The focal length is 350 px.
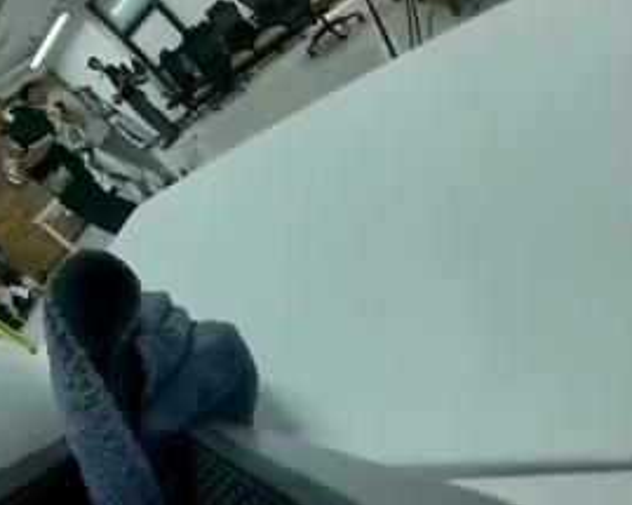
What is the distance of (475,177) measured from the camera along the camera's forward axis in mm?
162

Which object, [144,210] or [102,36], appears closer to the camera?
[144,210]

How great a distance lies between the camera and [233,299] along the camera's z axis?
0.639 feet

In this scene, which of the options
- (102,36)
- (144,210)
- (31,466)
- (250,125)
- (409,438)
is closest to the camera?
(31,466)

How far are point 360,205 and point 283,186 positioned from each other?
0.082m

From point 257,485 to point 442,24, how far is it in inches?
103.37

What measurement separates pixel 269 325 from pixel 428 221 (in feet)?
0.268

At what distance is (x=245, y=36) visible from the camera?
14.225ft

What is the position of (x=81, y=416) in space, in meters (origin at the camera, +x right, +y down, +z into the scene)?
(-0.047, 0.037, 0.060)

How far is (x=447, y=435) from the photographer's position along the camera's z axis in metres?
0.097

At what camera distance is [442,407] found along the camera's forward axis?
103 mm

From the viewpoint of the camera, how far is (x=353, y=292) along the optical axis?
0.154 m

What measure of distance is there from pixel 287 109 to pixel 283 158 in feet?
8.997

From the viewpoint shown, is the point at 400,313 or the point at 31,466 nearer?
the point at 31,466

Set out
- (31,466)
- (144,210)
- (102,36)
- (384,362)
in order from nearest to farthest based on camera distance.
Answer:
(31,466) < (384,362) < (144,210) < (102,36)

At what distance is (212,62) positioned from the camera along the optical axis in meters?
4.193

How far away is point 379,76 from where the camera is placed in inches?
11.67

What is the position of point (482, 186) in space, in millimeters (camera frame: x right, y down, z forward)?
(70, -26, 156)

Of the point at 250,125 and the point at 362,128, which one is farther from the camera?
the point at 250,125

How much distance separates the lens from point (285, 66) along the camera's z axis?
3.672 metres

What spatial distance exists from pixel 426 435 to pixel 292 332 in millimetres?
71

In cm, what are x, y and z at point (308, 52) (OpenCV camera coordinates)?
(4.5, -191.4, 334.6)

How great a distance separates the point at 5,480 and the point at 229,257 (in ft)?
0.618
